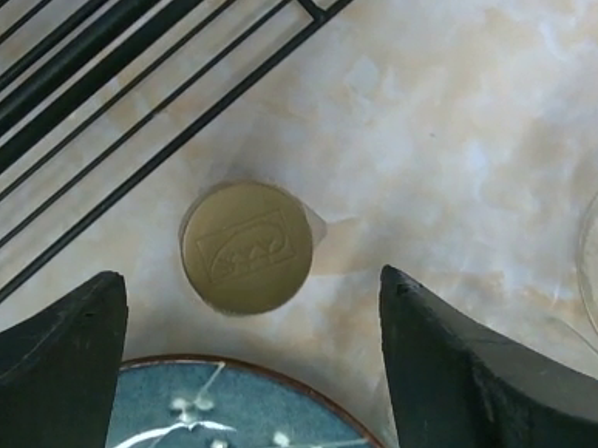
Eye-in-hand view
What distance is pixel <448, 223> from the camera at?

284mm.

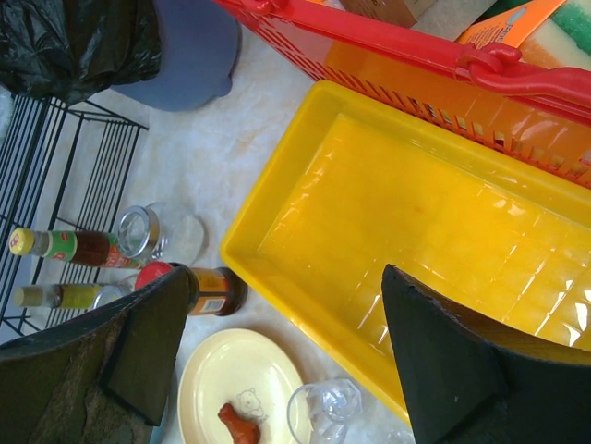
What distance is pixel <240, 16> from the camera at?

335mm.

